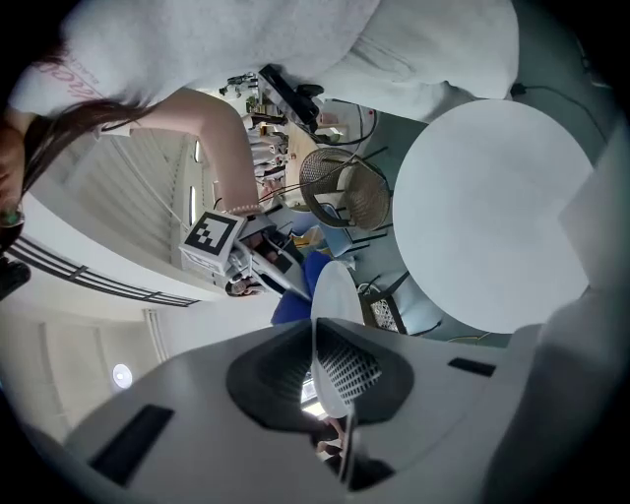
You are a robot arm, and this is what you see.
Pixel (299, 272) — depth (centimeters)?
19.5 centimeters
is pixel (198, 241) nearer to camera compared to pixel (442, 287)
yes
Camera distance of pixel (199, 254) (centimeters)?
15.4 centimeters
